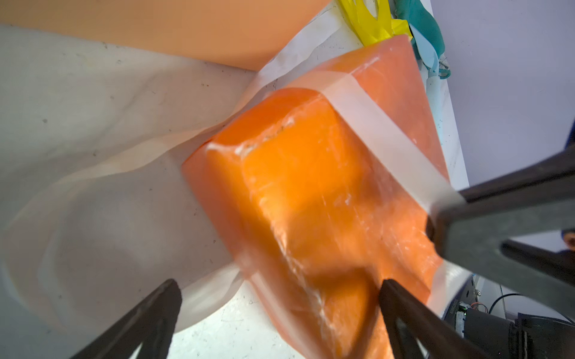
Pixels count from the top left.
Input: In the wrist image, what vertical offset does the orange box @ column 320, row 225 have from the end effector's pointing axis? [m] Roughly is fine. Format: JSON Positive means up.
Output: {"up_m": 0.04}
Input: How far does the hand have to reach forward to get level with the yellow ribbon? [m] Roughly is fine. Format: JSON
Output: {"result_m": 0.23}
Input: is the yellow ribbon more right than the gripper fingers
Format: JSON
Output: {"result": true}
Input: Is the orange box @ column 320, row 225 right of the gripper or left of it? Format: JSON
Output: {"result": "right"}
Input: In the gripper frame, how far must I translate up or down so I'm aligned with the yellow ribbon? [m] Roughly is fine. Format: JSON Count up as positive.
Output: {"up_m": 0.13}
